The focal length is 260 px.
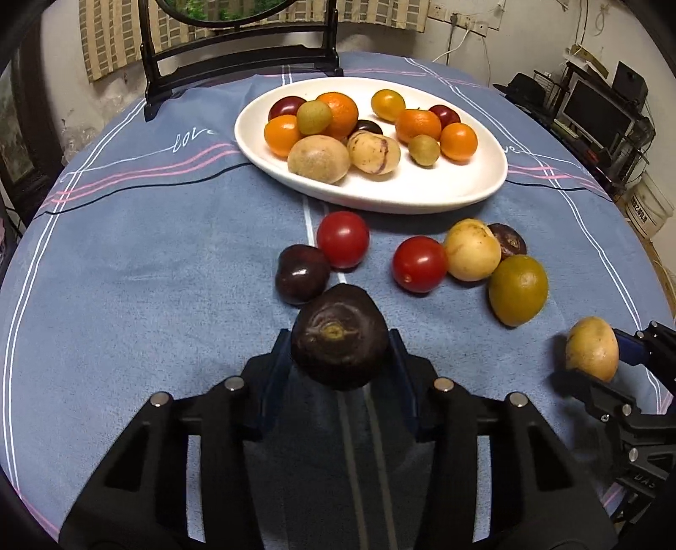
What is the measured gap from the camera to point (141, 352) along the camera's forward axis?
111 millimetres

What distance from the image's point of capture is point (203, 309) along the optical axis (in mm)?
130

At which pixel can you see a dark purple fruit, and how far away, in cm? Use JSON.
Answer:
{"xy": [339, 336], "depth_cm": 10.6}

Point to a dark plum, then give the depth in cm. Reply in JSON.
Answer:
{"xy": [302, 274], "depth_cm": 12.4}

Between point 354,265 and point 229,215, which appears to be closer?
point 354,265

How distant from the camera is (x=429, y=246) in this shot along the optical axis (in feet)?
0.435

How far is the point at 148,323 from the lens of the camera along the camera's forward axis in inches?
4.77

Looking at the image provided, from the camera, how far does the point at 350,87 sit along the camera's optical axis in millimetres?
276

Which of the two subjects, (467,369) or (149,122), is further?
(149,122)

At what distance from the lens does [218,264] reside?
0.480 feet

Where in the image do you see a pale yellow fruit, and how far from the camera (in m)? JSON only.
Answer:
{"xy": [472, 250], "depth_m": 0.129}

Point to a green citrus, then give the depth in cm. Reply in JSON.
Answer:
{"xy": [518, 290], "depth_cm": 11.6}

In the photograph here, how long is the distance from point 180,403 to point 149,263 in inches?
4.57

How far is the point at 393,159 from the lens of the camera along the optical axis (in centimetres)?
17.7

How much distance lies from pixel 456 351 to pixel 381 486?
0.264ft

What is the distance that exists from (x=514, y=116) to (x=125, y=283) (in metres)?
0.604

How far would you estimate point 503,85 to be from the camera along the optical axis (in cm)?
94.3

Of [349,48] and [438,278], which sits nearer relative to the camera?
[438,278]

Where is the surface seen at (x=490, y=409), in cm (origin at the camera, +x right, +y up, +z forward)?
(5.1, -4.7, 6.7)

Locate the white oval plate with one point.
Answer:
(473,191)

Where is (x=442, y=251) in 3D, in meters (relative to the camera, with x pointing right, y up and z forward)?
(0.057, 0.009, 0.134)
